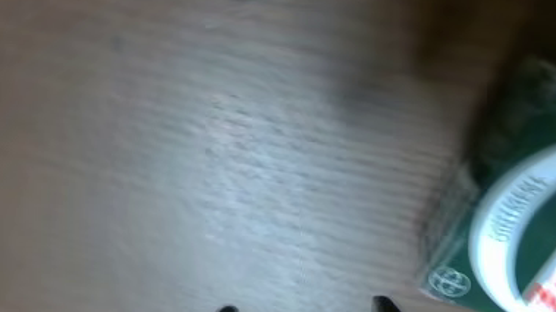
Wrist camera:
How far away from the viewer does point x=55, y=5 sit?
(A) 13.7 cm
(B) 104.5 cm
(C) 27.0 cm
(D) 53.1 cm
(A) 13.7 cm
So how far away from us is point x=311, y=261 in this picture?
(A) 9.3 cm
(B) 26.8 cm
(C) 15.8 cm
(C) 15.8 cm
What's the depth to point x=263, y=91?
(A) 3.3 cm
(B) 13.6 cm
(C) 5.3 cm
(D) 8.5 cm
(B) 13.6 cm
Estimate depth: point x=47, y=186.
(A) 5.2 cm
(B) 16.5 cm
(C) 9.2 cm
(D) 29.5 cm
(B) 16.5 cm
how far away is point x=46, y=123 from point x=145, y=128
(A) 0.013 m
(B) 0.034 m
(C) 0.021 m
(B) 0.034 m
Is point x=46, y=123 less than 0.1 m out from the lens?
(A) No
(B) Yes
(A) No
